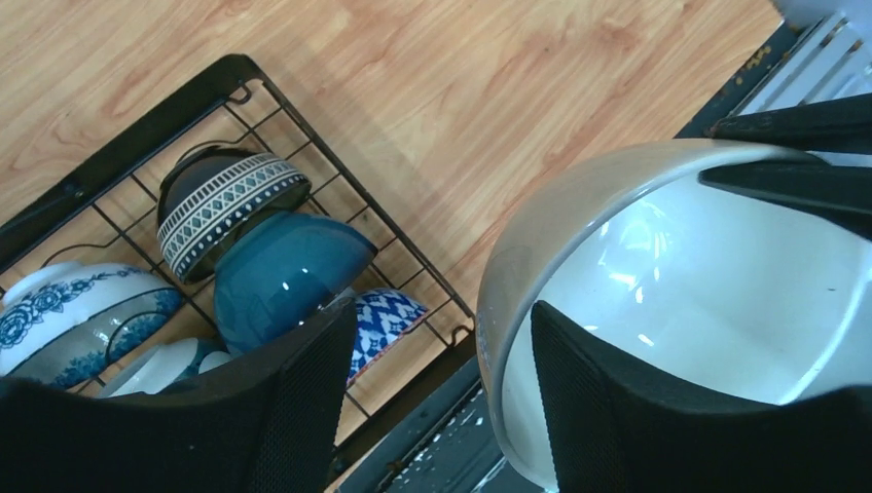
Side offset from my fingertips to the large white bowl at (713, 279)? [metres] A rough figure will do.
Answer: Maybe 0.10 metres right.
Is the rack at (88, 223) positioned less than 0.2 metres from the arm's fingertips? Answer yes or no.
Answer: No.
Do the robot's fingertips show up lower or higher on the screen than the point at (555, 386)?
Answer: In the camera image, the robot's fingertips appear higher than the point at (555, 386).
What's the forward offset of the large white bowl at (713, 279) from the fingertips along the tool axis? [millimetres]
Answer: About 12 millimetres.
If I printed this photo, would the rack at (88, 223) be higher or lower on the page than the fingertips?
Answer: In the photo, the rack at (88, 223) appears higher than the fingertips.
